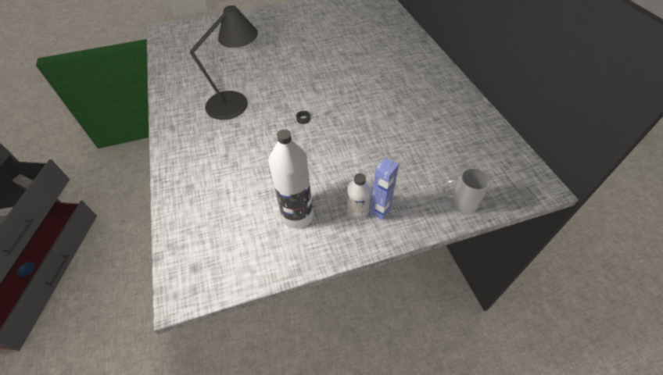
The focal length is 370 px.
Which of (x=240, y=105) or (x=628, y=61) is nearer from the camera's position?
(x=628, y=61)

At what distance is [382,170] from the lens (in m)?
0.870

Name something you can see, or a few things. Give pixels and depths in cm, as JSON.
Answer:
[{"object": "box", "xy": [384, 187], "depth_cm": 90.5}, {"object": "bottle", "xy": [358, 197], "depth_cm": 93.7}, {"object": "mug", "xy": [465, 194], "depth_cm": 96.3}]

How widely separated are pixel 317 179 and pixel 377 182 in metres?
0.250

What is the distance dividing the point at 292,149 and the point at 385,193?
0.871ft

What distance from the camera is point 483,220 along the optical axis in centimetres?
100.5

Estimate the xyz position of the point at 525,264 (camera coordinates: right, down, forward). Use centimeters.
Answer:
(70.7, 28.0, 134.4)

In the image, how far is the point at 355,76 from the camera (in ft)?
4.627

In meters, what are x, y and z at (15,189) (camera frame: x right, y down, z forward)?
(-1.536, 0.009, 1.793)

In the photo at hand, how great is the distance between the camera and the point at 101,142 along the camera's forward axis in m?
2.404

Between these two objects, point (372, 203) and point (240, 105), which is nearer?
point (372, 203)

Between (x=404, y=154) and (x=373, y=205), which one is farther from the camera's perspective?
(x=404, y=154)

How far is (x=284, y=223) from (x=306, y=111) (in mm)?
446

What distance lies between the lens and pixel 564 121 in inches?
40.10

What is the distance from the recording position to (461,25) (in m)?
1.348

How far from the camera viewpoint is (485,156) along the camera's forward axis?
45.21 inches

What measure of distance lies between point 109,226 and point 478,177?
6.464 feet

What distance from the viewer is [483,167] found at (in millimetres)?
1121
